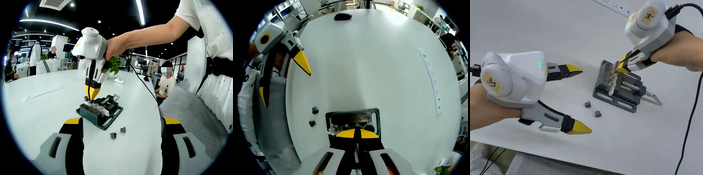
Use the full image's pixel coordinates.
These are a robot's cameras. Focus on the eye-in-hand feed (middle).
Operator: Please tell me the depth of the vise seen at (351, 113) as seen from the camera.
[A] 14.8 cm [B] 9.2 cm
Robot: [A] 14.8 cm
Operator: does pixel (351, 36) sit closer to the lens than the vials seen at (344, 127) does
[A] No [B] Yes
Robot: [A] No
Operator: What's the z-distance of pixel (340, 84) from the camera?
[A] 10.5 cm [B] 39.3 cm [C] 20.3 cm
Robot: [C] 20.3 cm
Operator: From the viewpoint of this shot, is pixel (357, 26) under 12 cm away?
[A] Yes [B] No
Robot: [B] No
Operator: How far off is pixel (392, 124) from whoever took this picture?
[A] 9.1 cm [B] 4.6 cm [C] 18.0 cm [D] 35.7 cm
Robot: [C] 18.0 cm
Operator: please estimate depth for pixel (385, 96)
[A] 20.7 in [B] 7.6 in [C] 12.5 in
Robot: [B] 7.6 in
